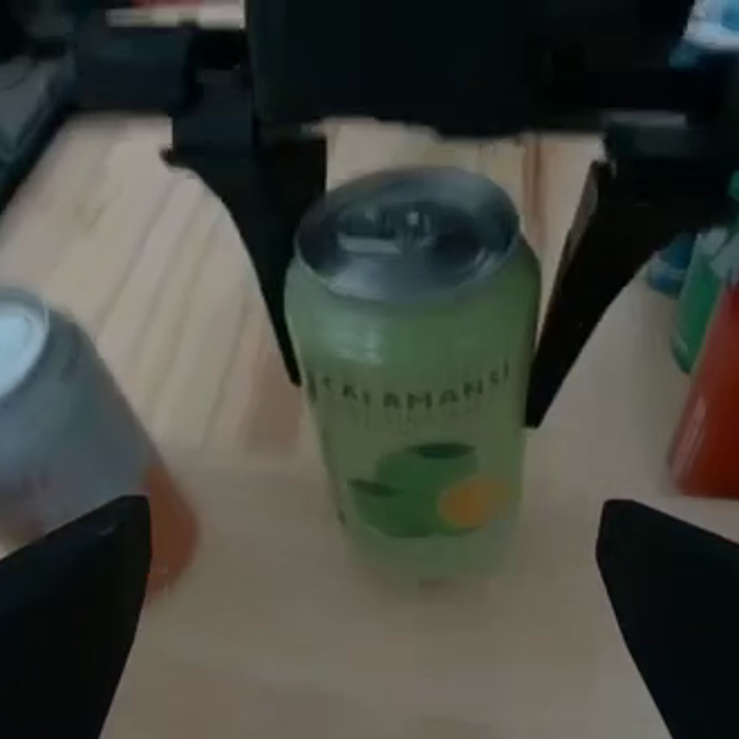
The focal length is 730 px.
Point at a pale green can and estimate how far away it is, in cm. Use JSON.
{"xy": [413, 384], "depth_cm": 17.0}
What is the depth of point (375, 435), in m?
0.187
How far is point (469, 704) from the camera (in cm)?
24.0
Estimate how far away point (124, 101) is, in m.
0.175
